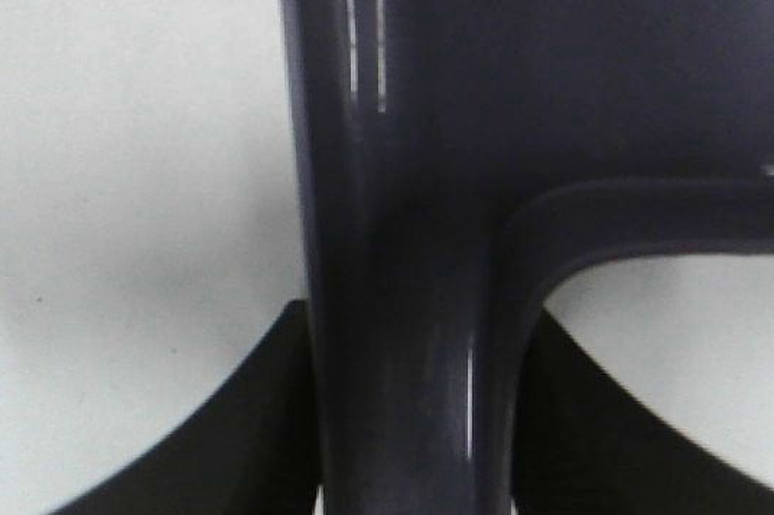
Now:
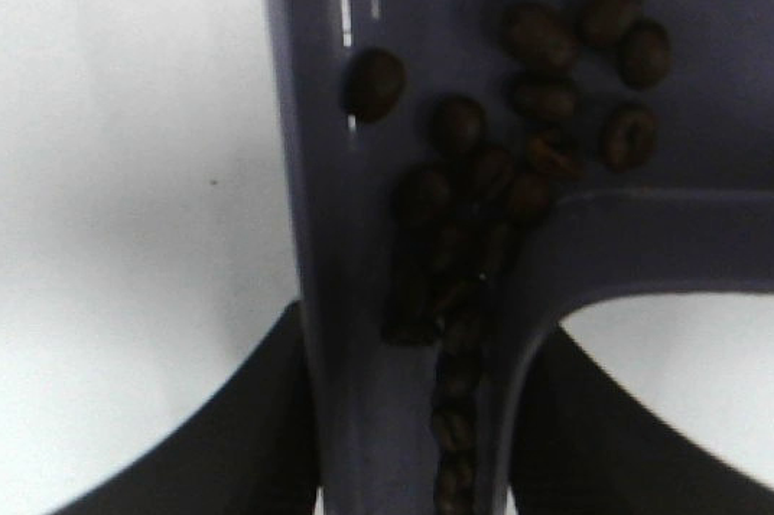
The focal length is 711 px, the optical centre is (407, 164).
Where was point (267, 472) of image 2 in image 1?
on the gripper
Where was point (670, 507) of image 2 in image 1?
on the gripper
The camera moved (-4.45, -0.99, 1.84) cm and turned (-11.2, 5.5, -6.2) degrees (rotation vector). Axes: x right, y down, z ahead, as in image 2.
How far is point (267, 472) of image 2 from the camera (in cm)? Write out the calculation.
Match in image 1: it moves with the camera, so can't triangulate
Estimated depth ≈ 7.3 cm
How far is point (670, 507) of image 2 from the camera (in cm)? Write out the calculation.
Match in image 1: it moves with the camera, so can't triangulate
Estimated depth ≈ 6.6 cm
